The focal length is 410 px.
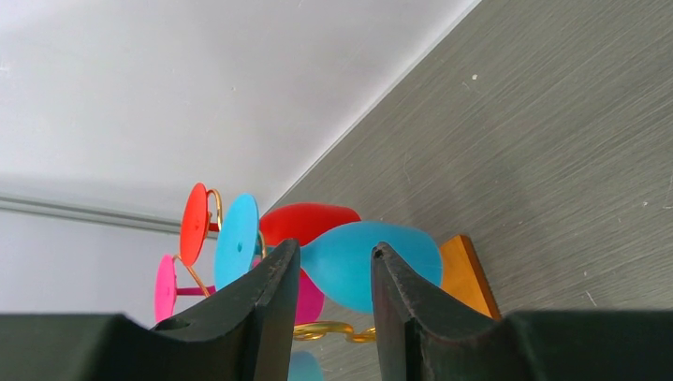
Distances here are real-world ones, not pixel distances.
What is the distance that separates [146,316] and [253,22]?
2.193 ft

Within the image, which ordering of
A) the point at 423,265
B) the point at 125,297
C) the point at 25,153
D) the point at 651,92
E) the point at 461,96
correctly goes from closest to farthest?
1. the point at 423,265
2. the point at 651,92
3. the point at 461,96
4. the point at 25,153
5. the point at 125,297

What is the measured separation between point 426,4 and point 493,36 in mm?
119

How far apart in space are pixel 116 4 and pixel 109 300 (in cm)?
61.1

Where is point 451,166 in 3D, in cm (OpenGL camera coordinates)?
(16.5, 3.5, -58.0)

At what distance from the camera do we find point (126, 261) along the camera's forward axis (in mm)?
924

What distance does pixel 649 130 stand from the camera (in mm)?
390

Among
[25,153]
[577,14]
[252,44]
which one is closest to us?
[577,14]

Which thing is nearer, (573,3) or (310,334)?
(310,334)

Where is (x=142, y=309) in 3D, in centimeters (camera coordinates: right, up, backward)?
(-43.0, -26.4, -89.2)

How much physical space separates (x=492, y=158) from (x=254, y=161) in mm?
514

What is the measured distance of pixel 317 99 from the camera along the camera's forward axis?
0.749 metres

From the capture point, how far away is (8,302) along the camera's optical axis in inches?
30.00

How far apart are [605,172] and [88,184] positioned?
0.914m

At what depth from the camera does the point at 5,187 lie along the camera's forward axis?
82.1 cm

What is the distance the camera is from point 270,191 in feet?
3.194

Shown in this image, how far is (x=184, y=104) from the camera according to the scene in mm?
712

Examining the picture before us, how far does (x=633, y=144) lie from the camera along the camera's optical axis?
39.8 centimetres

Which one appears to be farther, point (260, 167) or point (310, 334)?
point (260, 167)

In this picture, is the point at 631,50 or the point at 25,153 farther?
the point at 25,153

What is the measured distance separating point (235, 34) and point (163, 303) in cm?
41.1

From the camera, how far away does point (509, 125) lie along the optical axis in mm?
516

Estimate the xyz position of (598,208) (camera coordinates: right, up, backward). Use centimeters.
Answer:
(27.1, -1.8, -41.2)
